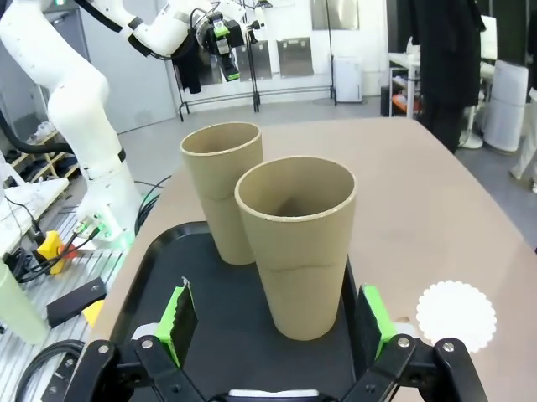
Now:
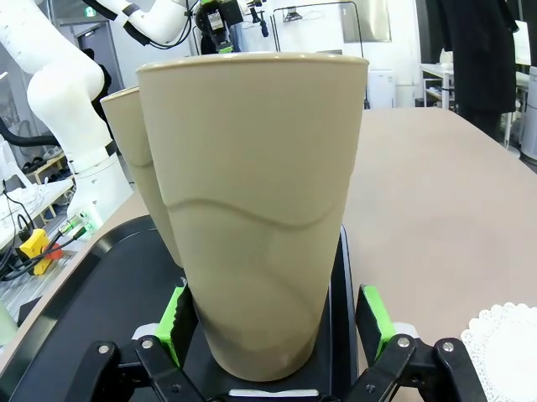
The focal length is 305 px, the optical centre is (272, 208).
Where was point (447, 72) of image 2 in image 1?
[414, 63]
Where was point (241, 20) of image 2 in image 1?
[242, 42]
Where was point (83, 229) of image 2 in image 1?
[97, 229]
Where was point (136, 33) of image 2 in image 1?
[138, 45]
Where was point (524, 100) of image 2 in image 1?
[489, 91]
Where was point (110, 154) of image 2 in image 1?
[122, 161]
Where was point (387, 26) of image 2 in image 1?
[355, 14]
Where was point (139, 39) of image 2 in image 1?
[141, 50]
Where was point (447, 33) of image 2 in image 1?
[416, 25]
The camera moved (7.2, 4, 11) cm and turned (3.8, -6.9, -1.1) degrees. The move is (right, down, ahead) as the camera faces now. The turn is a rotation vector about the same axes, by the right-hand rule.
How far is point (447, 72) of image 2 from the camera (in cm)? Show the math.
In image 1: (414, 63)
Lens distortion: too large to triangulate
Estimated depth ≈ 208.7 cm
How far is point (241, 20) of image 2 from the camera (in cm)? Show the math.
In image 1: (242, 42)
Lens distortion: too large to triangulate
Estimated depth ≈ 49.1 cm
